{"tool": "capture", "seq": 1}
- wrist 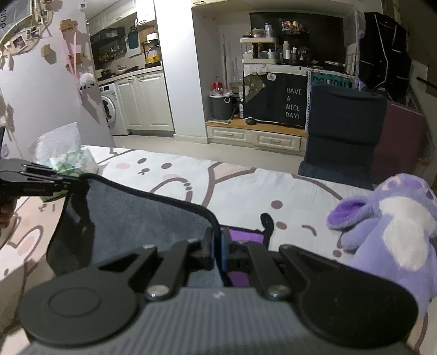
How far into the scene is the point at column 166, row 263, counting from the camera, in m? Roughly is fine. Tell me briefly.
Roughly 0.07m from the viewpoint.
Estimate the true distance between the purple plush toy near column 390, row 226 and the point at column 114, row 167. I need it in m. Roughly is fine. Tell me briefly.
It's about 0.58m.
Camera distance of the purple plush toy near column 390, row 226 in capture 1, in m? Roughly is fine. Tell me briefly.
About 0.18m.
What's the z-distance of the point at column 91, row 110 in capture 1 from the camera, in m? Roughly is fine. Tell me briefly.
The depth is 0.97m.
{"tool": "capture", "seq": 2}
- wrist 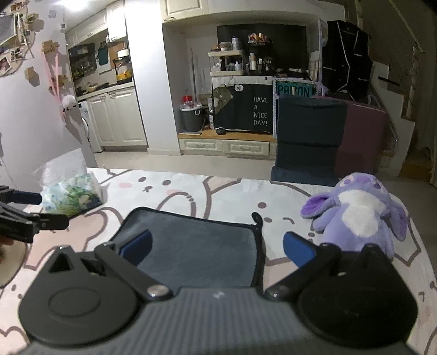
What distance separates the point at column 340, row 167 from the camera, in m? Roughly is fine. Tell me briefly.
It's about 1.62m away.
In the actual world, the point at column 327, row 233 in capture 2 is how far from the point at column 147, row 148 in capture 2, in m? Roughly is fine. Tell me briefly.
Best guess: 2.43m.
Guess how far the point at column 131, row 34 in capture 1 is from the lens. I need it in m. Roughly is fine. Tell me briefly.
Maybe 2.20m.
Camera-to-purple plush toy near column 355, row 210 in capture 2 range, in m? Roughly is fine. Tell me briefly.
Roughly 0.31m from the viewpoint.
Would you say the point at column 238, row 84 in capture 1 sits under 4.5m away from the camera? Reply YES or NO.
YES
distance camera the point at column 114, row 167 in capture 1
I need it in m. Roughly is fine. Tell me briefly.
I'd say 0.49m.
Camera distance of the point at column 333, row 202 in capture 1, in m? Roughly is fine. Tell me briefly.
About 0.32m.
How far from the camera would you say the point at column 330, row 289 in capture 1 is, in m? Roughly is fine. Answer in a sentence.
The point at column 330, row 289 in capture 1 sits about 0.05m away.
